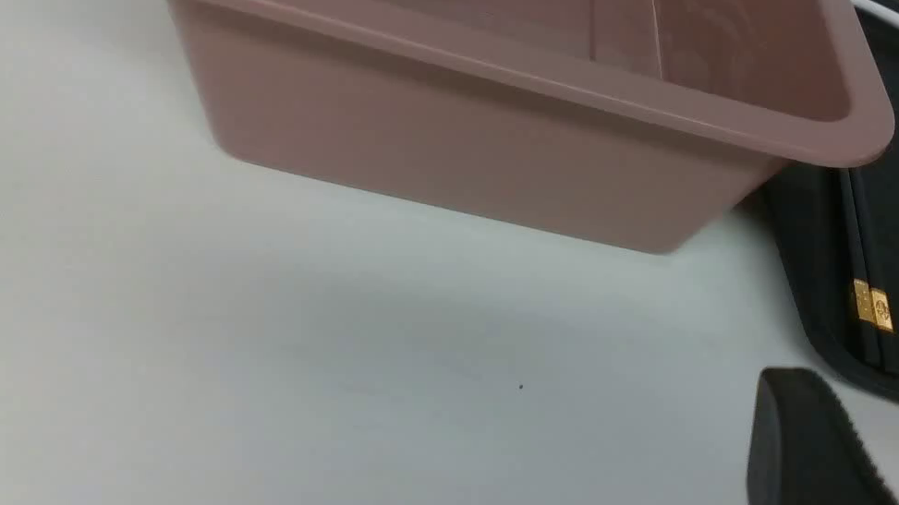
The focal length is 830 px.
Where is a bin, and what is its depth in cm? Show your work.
Position in the image: (487, 138)
Opposite edges: (189, 66), (875, 66)
Apparent size = 875 - 189 = 686 px
Real size ≈ 20.6 cm
Depth = focal length × real size / apparent size = 830 × 20.6 / 686 = 24.9 cm
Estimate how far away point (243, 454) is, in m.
0.211
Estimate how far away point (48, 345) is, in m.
0.214
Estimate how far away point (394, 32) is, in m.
0.208
